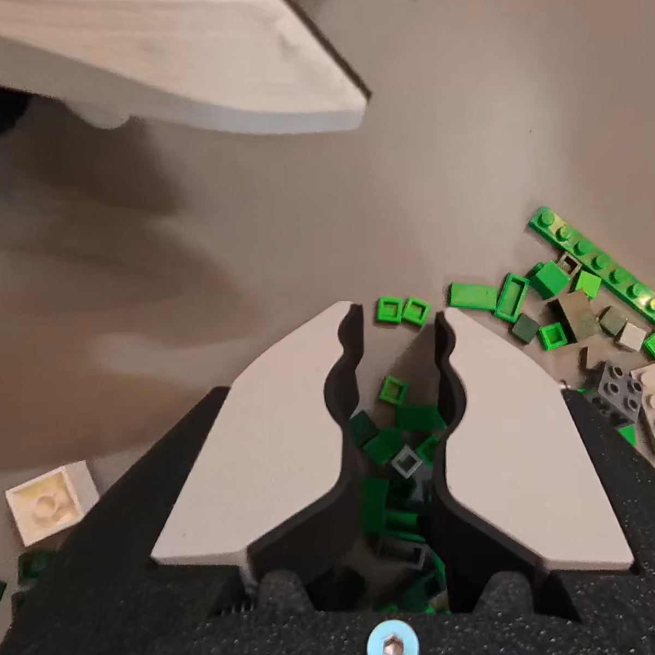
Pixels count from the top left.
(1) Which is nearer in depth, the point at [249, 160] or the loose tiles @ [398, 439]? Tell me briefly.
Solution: The loose tiles @ [398, 439].
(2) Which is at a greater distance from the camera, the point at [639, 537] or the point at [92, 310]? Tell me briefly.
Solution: The point at [92, 310] is further.
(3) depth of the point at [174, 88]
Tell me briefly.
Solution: About 6.7 cm from the camera.
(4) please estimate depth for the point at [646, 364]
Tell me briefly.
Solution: The depth is 13.7 cm.
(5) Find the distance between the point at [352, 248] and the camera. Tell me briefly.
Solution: I'd estimate 15.0 cm.
